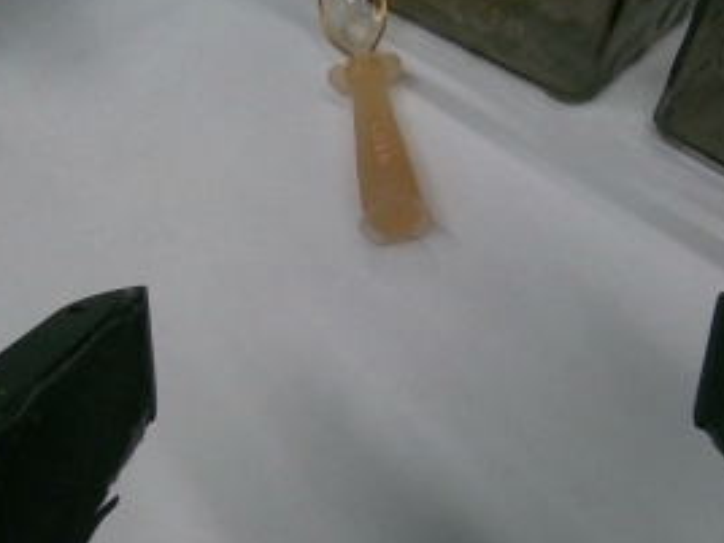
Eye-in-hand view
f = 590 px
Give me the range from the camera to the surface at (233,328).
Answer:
I'd estimate 17.0cm.
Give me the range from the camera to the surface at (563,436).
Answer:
I'd estimate 14.2cm.
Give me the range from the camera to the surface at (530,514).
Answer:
I'd estimate 13.3cm.
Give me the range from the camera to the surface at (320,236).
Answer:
I'd estimate 18.4cm.
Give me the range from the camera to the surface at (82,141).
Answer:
I'd estimate 22.6cm.
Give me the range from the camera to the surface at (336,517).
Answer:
I'd estimate 13.8cm.
